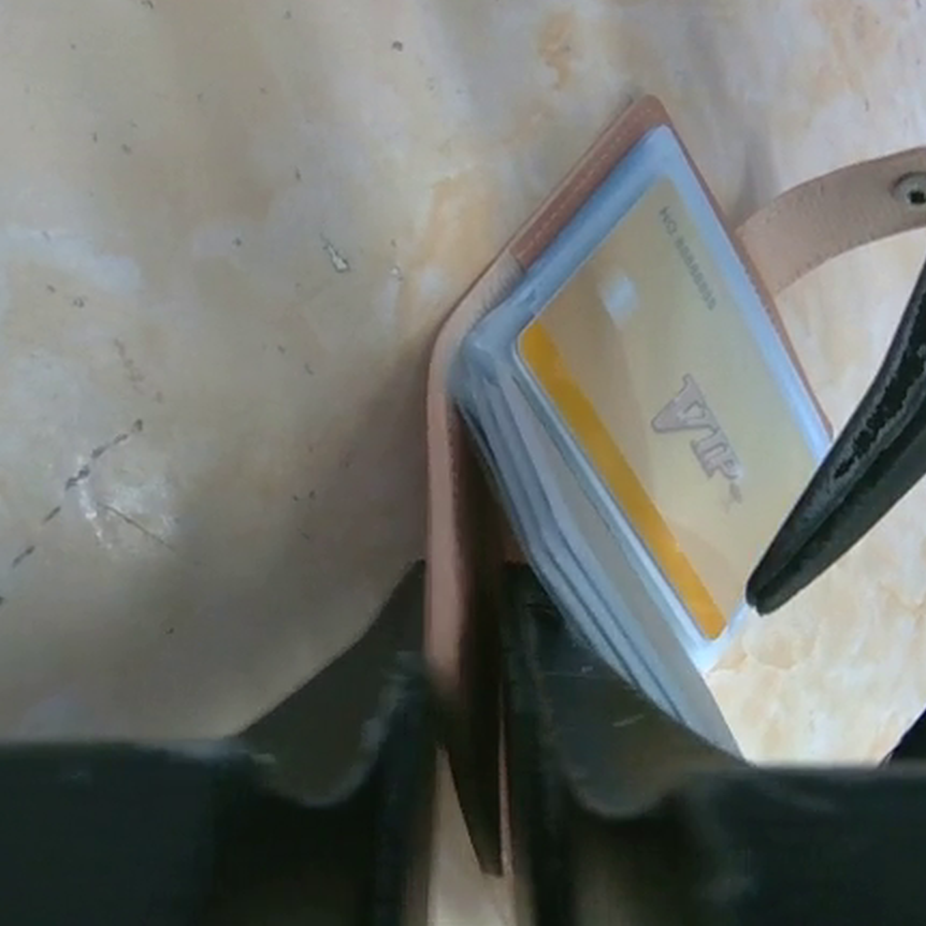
How much lateral travel brings the tool tip in line with the card holder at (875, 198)?
Answer: Right: 94 millimeters
The card holder: still ahead of the fingertips after they advance 200 millimeters in the direction they face?
Answer: No
